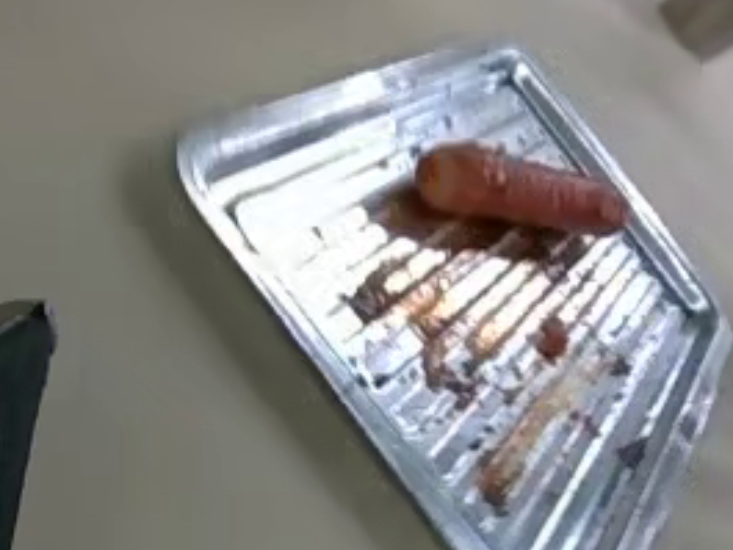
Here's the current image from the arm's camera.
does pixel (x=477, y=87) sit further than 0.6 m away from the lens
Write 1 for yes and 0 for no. 0
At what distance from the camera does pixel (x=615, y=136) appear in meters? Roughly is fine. ~0.50 m.
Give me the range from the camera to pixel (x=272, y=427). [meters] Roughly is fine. ~0.23 m.
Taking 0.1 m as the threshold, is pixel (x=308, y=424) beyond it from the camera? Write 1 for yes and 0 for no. 1
